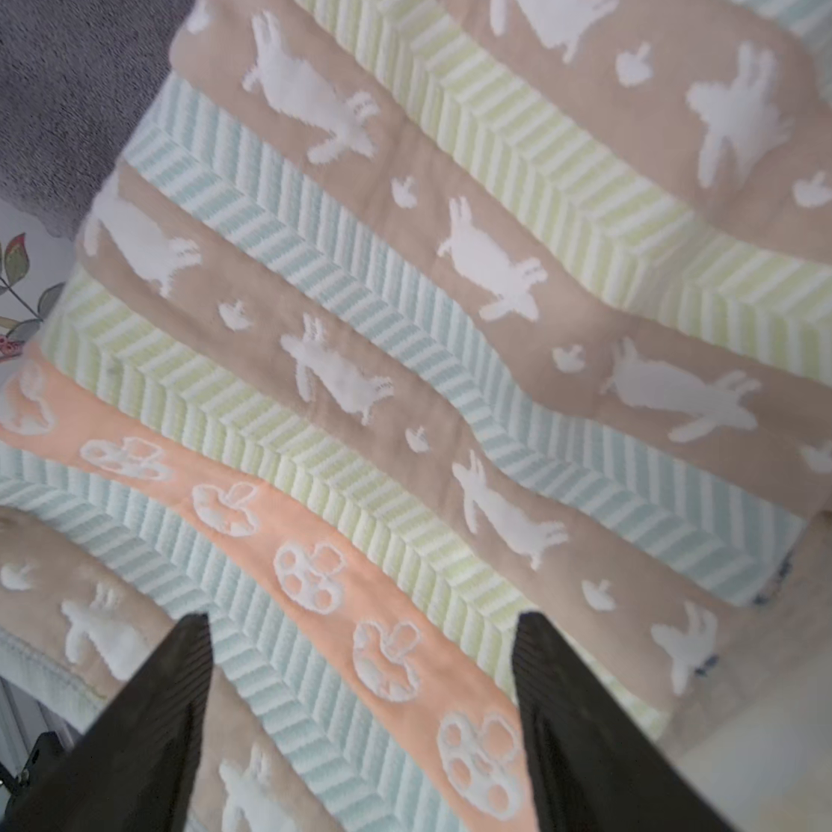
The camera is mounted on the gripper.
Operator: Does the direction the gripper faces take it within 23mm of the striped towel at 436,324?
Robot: No
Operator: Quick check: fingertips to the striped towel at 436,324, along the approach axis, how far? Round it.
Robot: 10cm
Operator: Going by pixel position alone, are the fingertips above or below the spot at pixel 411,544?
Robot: Below
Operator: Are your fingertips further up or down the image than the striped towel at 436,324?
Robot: Down
